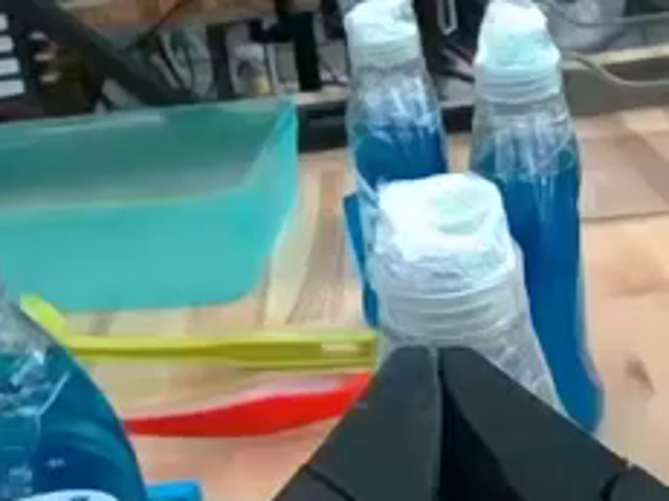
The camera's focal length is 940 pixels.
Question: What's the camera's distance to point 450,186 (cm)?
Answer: 19.2 centimeters, roughly.

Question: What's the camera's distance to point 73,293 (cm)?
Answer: 54.6 centimeters, roughly.

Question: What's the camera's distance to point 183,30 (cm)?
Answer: 175.3 centimeters, roughly.

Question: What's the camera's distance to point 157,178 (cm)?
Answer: 70.2 centimeters, roughly.

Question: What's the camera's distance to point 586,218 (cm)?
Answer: 56.3 centimeters, roughly.

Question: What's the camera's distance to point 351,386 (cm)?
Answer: 40.2 centimeters, roughly.

